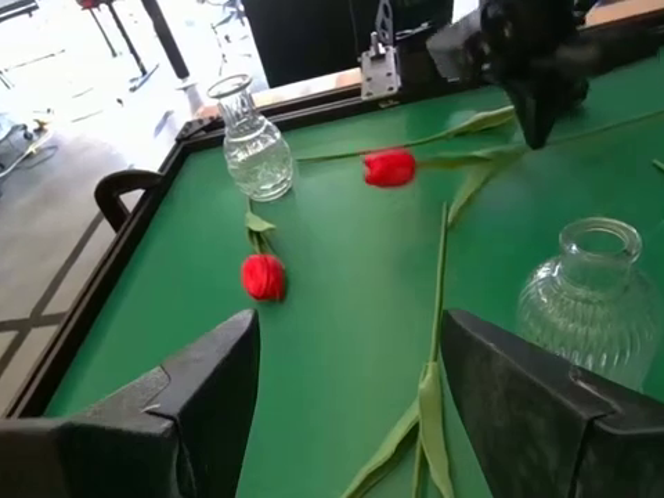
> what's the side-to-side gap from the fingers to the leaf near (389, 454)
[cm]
3.7 centimeters right
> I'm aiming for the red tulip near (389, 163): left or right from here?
Right
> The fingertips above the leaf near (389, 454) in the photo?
Yes
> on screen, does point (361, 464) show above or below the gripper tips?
Below
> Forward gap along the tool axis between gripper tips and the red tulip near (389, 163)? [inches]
13.1 inches
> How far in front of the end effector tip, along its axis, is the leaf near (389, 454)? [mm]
111 millimeters
